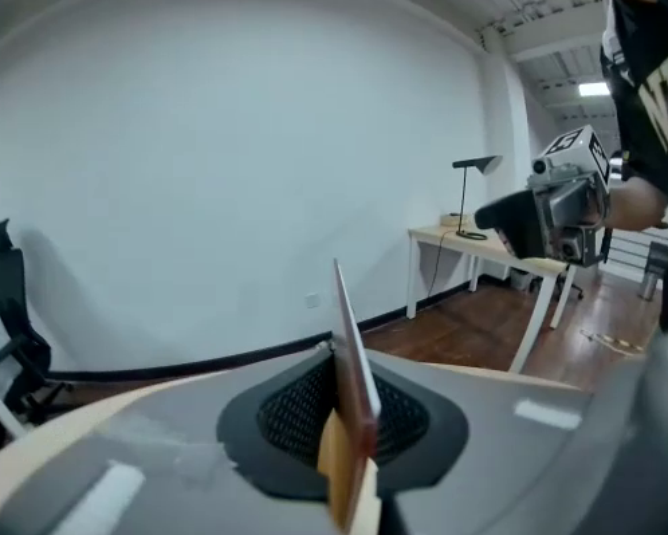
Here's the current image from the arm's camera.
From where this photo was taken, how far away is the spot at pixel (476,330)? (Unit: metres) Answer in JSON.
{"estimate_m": 1.336}
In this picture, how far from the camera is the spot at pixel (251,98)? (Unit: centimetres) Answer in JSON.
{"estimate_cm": 78.4}
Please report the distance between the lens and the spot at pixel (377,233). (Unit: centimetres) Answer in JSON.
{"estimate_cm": 130.2}
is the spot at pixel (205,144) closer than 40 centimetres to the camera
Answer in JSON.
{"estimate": false}
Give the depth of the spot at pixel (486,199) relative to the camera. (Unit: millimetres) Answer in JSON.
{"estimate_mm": 1661}
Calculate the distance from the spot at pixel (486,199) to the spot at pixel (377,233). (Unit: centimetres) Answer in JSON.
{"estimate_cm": 133.3}
